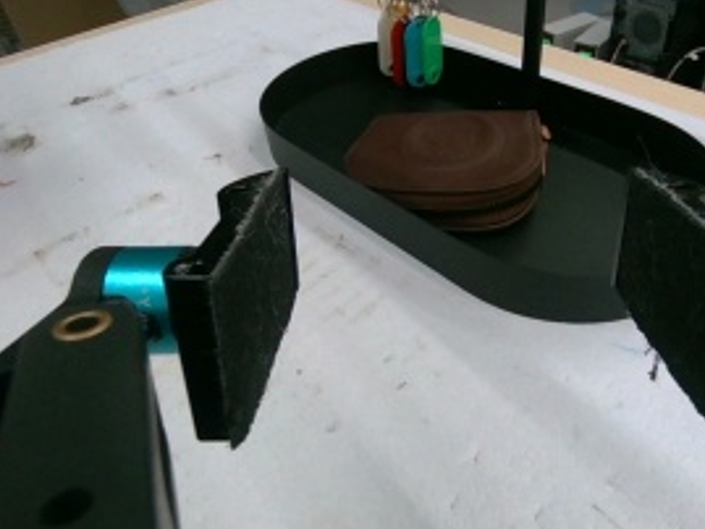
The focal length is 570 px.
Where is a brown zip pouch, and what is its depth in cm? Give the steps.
Position in the image: (454, 163)
Edge pixels: (347, 170), (543, 170)
Size in pixels = 543 − 347 = 196 px
Physical size ≈ 10.5 cm
Depth = focal length × physical size ÷ size in pixels = 570 × 10.5 ÷ 196 = 30.5 cm
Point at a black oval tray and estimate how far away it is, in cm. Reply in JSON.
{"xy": [507, 265], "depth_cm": 24.3}
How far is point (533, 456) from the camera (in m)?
0.206
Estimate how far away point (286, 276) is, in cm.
10.3
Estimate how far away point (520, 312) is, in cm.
25.7
